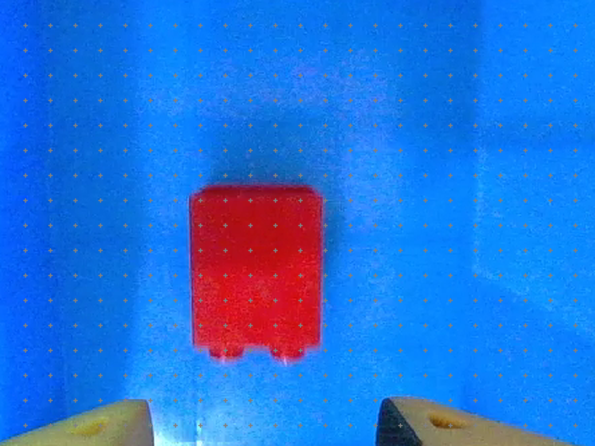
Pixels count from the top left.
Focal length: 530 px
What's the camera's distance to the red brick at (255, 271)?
About 13.0 centimetres.
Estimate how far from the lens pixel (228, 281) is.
About 13.0 centimetres.
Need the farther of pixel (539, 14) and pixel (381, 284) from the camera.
Pixel (381, 284).
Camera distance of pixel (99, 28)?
About 14.1 centimetres.
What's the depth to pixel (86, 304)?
About 15.5 centimetres.
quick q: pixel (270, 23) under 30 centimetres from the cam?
Yes.
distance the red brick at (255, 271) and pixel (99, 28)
About 8.0 centimetres.
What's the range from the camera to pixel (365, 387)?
About 16.5 centimetres.
